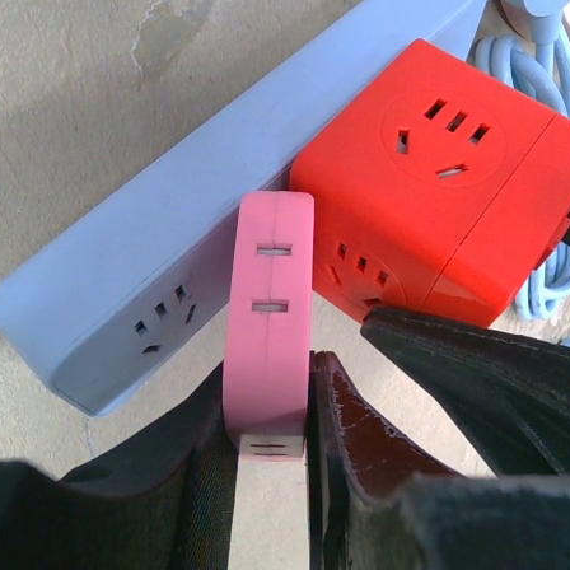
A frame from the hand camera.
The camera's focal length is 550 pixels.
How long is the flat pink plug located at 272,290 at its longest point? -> 5.7 cm.
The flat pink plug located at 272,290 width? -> 1.6 cm wide.
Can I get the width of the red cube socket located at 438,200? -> Probably around 5.9 cm.
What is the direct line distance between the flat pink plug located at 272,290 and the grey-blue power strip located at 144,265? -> Estimated: 3.2 cm.
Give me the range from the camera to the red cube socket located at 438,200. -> About 12.4 cm from the camera.
